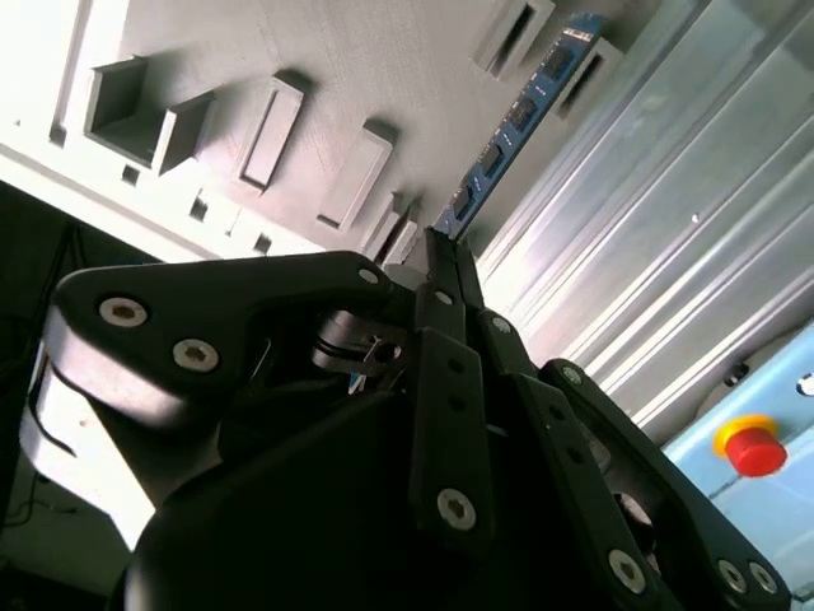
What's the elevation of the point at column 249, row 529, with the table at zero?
Around 0.223 m
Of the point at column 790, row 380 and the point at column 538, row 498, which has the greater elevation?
The point at column 538, row 498
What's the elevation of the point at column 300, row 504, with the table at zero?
Around 0.217 m
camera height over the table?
Around 0.256 m
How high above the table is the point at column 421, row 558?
Around 0.220 m
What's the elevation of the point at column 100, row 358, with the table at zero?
Around 0.206 m
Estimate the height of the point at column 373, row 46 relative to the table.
Around 0.000 m
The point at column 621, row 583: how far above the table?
Around 0.220 m
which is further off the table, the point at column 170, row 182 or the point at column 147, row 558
The point at column 147, row 558
